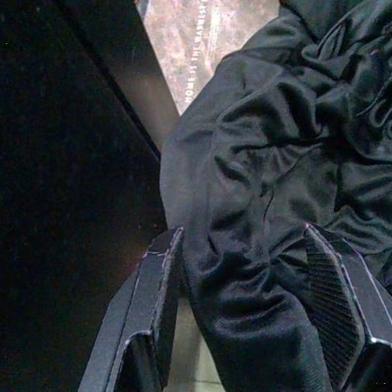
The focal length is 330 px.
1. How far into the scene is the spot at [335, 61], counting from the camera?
19.0 centimeters
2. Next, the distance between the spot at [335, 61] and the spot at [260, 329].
15.4 centimeters
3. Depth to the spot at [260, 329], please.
15.5 centimeters
